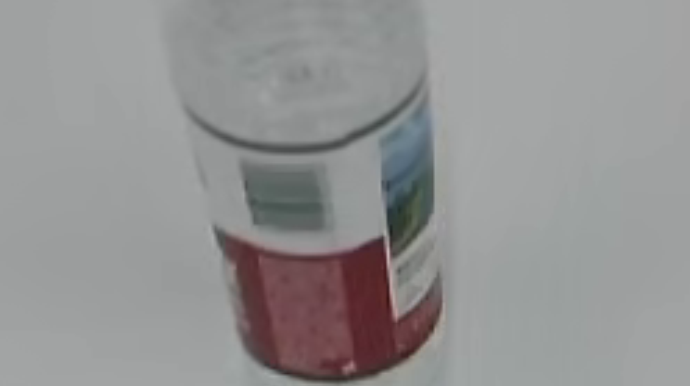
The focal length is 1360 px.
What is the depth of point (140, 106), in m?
0.52
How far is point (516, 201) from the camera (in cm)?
48.3
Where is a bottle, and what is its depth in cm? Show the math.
Pixel: (290, 12)
Edge pixels: (180, 95), (428, 60)
Size in pixels = sqrt((428 - 180)^2 + (95 - 60)^2) = 250 px
Physical size ≈ 6.0 cm
Depth = focal length * physical size / size in pixels = 1360 * 6.0 / 250 = 32.6 cm
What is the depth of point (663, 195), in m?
0.48
